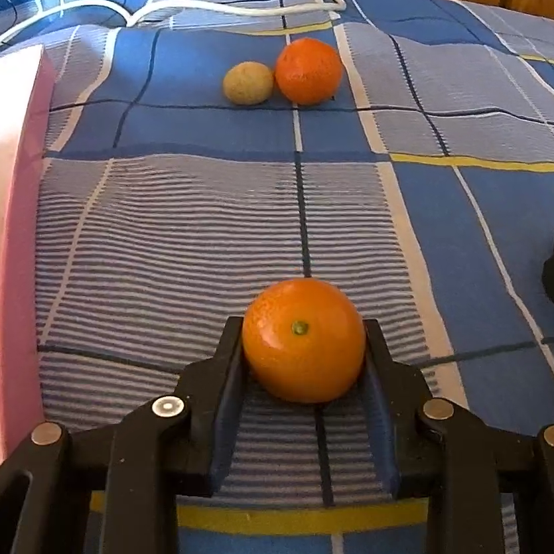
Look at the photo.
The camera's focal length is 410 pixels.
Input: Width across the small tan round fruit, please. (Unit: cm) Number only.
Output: 2.9
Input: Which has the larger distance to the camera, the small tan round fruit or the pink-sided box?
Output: small tan round fruit
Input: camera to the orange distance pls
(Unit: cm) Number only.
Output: 9.2
